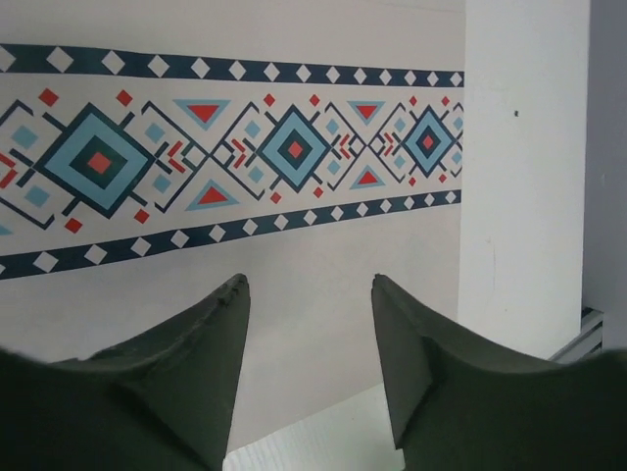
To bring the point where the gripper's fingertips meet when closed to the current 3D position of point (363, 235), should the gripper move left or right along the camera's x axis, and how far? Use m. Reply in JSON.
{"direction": "right", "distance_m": 0.033}

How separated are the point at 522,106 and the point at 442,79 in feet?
0.297

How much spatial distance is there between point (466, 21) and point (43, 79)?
9.68 inches

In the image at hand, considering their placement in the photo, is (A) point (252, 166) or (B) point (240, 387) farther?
(B) point (240, 387)

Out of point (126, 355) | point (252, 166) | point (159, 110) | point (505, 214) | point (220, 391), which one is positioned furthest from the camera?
point (505, 214)

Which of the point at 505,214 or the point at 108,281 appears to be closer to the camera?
the point at 108,281

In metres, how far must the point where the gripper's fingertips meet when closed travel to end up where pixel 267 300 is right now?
0.076

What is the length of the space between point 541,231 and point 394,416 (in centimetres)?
29.6

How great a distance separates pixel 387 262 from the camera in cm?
25.8

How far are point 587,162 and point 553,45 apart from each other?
5.27 inches

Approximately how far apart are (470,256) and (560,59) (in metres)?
0.178

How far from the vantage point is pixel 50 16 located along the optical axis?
14.7 cm

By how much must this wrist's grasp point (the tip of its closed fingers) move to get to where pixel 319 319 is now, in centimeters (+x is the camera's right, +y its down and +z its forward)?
(0.4, 3.3, 9.0)

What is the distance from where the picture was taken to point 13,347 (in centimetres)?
16.3

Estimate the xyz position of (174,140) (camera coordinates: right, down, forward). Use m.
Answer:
(-0.066, -0.046, 0.178)

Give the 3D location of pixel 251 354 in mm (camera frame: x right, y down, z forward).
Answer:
(-37, 67, 220)

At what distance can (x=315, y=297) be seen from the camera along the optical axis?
9.23 inches

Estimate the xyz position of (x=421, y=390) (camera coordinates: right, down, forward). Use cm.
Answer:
(2.4, 3.4, 8.5)

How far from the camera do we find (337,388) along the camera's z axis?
0.844 ft

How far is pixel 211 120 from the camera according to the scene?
184mm

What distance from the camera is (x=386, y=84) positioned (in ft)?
0.754

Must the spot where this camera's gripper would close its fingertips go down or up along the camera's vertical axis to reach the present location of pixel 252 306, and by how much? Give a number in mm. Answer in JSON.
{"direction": "down", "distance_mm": 21}

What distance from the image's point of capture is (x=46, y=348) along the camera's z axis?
0.554 ft

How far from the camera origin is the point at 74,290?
17.0 centimetres

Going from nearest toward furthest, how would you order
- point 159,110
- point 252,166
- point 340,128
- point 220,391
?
point 220,391, point 159,110, point 252,166, point 340,128

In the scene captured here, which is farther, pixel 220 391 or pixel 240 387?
pixel 240 387

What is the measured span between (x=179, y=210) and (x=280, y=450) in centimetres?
16.7
